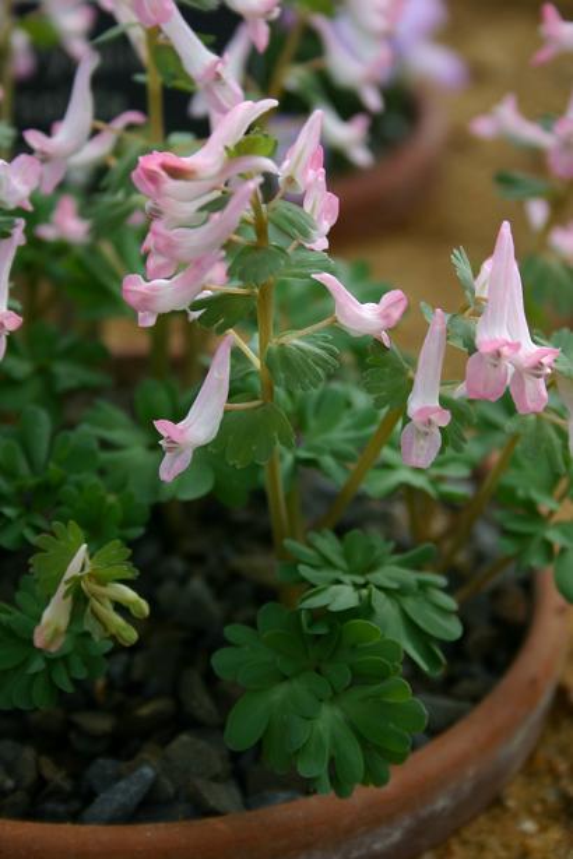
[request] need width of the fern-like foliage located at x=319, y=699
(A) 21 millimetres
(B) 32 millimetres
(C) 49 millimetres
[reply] B
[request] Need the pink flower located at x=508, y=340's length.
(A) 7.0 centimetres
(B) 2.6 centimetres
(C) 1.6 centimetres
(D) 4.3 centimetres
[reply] B
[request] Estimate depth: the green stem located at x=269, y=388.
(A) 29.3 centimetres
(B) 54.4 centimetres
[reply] A
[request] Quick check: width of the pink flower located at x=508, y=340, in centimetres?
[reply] 1.1 centimetres
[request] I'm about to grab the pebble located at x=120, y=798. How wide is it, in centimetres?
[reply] 0.5 centimetres
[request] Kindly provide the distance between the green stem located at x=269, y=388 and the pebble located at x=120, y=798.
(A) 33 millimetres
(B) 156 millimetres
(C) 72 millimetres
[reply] C
